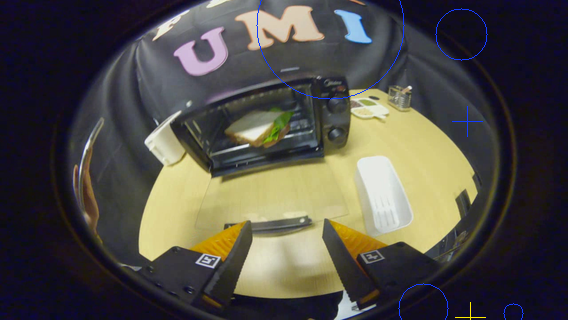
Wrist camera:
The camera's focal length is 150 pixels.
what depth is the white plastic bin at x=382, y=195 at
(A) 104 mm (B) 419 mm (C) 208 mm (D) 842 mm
(C) 208 mm

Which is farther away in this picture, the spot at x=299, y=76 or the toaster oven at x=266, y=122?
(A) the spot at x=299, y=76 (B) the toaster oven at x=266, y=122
(B) the toaster oven at x=266, y=122

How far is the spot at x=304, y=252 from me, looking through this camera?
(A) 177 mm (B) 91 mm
(A) 177 mm

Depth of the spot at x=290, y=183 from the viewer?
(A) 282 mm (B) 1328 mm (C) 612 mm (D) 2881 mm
(A) 282 mm

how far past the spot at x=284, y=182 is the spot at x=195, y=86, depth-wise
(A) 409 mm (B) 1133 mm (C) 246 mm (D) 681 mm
(C) 246 mm

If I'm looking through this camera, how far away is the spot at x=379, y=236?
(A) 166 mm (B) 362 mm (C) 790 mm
(A) 166 mm

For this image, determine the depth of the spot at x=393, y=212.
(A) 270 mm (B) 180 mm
(B) 180 mm

